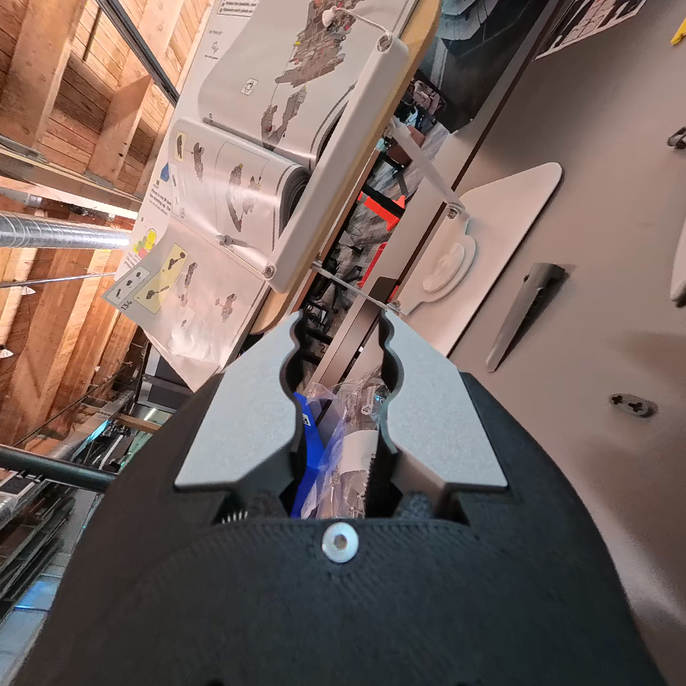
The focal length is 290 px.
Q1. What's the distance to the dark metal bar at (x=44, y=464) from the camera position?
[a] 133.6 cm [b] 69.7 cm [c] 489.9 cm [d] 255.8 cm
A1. [b]

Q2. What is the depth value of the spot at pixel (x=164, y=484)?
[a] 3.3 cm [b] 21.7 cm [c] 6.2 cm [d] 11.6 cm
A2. [c]

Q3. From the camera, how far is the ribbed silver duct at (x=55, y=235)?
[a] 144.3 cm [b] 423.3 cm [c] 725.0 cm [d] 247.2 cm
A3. [d]

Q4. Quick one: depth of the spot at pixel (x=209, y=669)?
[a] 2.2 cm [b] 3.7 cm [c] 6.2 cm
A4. [b]

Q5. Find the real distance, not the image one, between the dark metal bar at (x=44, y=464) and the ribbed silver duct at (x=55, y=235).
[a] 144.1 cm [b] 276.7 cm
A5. [b]

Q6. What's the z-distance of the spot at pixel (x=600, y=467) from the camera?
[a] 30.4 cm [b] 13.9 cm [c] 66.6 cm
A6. [b]

